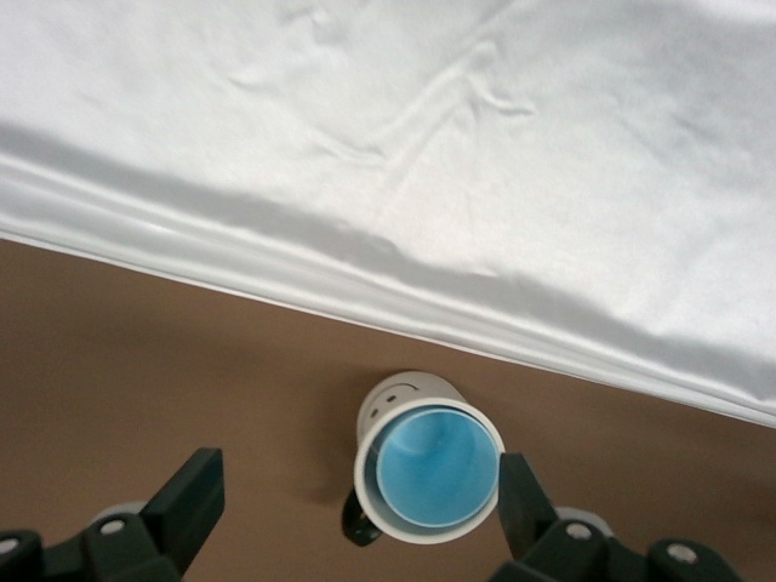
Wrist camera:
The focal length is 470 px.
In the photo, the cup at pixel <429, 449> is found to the right of the gripper.
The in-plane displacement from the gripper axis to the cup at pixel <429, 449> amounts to 4.0 centimeters right and 7.4 centimeters down.
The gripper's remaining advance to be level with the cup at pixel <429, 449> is 19.4 centimeters.
